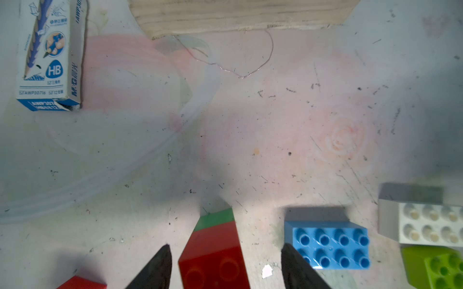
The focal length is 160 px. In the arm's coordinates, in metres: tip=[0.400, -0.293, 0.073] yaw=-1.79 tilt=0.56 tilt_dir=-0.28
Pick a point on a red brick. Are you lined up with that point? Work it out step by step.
Red brick: at (213, 265)
Where the gripper would land: (226, 246)
Error right in the picture ~ -0.007 m
Error up in the picture ~ 0.000 m
Picture right, in the arm's axes = (cos(yaw), sin(yaw)) = (cos(-1.79), sin(-1.79)) = (-0.217, -0.976)
Picture up, in the arm's axes = (-sin(yaw), cos(yaw)) = (0.976, -0.217)
Move = error right * picture right + error up * picture up = -0.007 * (-0.217, -0.976) + 0.000 * (0.976, -0.217) = (0.002, 0.007) m
New position = tip + move = (0.400, -0.293) + (0.002, 0.007) = (0.402, -0.286) m
Length of the move = sqrt(0.002**2 + 0.007**2) = 0.007 m
Lined up (within 0.02 m)? 0.007 < 0.02, so yes
